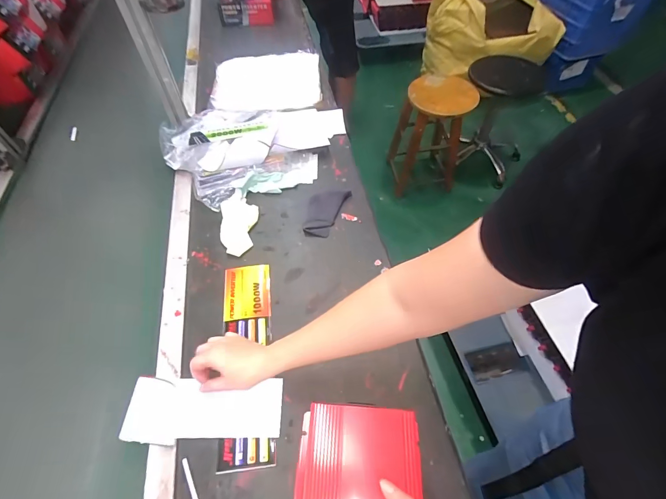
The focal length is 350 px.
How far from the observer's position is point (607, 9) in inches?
63.90

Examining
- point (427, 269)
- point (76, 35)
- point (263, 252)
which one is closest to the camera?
point (427, 269)

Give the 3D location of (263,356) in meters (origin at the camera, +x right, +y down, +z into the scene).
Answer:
(-0.092, 0.141, 0.459)

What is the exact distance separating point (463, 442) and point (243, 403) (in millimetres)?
928

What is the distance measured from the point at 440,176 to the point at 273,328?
1.324 m

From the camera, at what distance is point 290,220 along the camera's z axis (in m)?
0.740

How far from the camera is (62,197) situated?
885 mm

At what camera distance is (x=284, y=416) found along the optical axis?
0.530 metres

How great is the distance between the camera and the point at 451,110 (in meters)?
1.366

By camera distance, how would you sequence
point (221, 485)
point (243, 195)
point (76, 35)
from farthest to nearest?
1. point (76, 35)
2. point (243, 195)
3. point (221, 485)

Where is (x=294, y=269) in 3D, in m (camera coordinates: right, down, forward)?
(-0.074, 0.039, 0.672)

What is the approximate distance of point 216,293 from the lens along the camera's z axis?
65.6cm

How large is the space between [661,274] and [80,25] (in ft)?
5.720

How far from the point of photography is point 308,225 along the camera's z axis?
72.1 cm

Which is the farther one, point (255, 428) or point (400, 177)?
point (400, 177)

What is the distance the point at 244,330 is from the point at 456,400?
0.899m

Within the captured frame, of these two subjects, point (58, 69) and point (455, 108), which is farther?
point (455, 108)

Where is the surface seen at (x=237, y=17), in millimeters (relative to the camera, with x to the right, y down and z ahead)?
(-318, -770, 1158)

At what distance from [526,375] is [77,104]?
1507mm

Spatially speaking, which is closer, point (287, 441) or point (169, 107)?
point (287, 441)

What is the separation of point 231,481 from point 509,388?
0.998m

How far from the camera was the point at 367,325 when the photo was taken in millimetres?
403

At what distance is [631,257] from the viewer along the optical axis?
0.622ft
